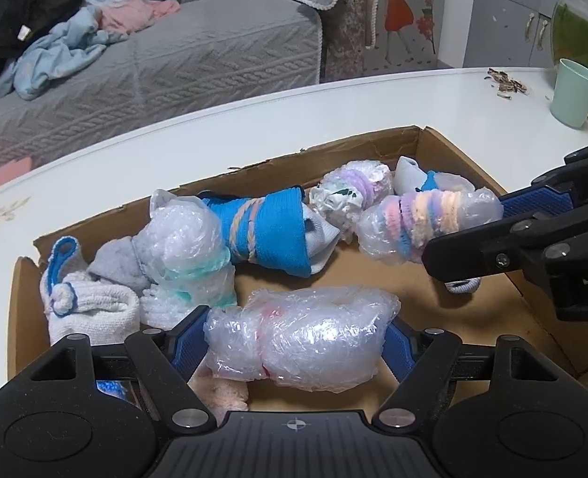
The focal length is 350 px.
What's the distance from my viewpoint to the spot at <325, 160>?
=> It's 24.5 cm away.
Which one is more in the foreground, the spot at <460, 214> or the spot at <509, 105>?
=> That's the spot at <460, 214>.
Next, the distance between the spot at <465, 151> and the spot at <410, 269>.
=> Looks like 16.8 cm.
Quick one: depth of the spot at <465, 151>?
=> It's about 30.7 cm away.
